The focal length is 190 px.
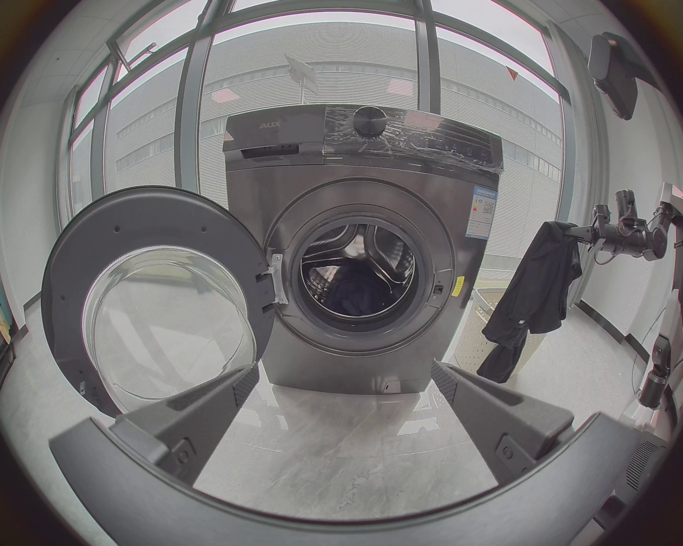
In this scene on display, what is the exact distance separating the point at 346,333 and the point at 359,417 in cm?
33.8

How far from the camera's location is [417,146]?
28.1cm

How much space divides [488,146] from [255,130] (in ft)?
1.534

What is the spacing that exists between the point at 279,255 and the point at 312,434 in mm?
562

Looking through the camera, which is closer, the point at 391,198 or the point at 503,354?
the point at 391,198

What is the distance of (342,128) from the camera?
0.279 m

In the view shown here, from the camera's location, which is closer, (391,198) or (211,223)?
(211,223)

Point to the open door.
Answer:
[157,299]

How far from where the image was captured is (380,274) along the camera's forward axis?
28.04 inches

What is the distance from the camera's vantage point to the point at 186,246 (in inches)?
9.01

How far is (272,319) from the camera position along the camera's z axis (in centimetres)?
41.0

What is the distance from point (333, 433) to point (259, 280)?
0.533 metres

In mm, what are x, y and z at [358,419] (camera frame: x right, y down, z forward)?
(57, 500, 523)

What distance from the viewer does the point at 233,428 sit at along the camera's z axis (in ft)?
1.443

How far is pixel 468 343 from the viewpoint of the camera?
2.171 feet

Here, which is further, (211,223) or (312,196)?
(312,196)

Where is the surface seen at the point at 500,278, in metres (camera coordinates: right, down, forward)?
(1.358, 0.053, 1.276)

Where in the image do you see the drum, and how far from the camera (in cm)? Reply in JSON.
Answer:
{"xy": [358, 269], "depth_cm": 70.2}

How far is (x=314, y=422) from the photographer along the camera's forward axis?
19.97 inches
